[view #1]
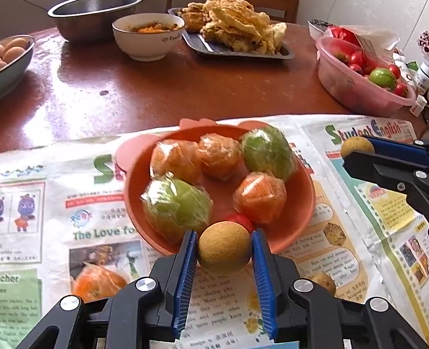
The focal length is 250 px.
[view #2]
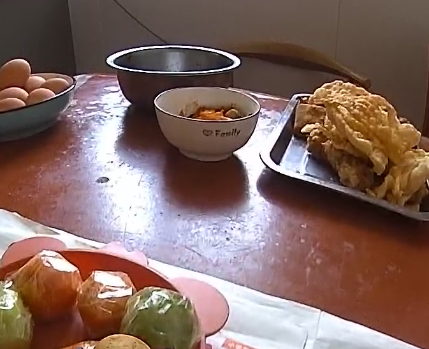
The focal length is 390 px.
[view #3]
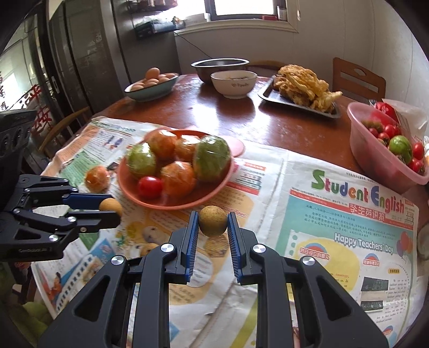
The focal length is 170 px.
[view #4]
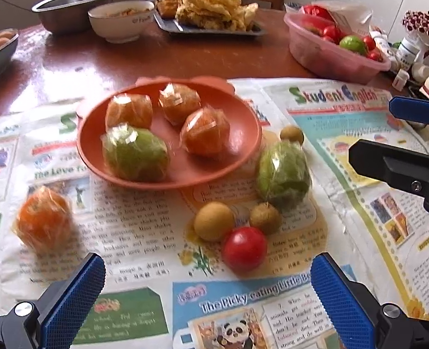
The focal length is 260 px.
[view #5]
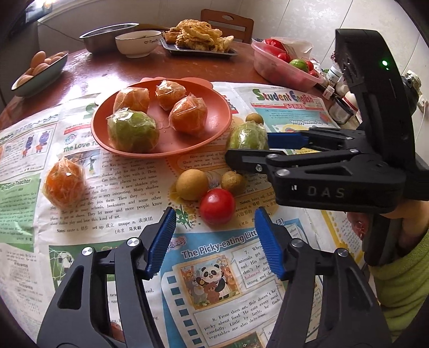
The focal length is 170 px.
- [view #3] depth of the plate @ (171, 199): 7 in
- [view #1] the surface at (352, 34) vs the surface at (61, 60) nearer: The surface at (61, 60)
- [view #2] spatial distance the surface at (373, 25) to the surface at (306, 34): 9 in
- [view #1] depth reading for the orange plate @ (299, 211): 8 in
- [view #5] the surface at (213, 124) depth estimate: 7 in
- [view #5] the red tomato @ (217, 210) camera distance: 5 in
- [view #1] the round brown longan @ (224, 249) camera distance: 4 in
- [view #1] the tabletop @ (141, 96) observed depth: 12 in
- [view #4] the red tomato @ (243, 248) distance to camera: 6 in
